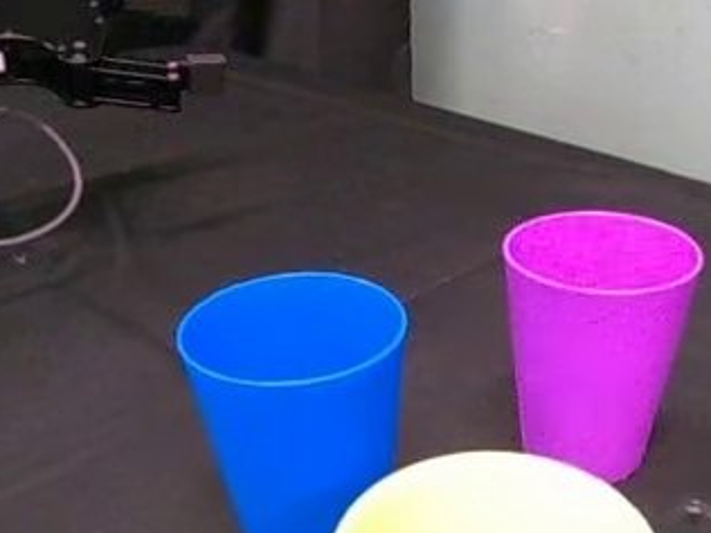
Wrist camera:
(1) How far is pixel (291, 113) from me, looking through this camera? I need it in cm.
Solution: approximately 72.0 centimetres
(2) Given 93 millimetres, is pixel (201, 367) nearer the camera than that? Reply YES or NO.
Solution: NO
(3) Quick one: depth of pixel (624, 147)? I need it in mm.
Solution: approximately 904 millimetres
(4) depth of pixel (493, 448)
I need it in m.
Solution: approximately 0.324 metres
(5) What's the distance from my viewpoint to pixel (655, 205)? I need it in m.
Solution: approximately 0.520 metres
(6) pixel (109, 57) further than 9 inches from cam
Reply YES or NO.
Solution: YES
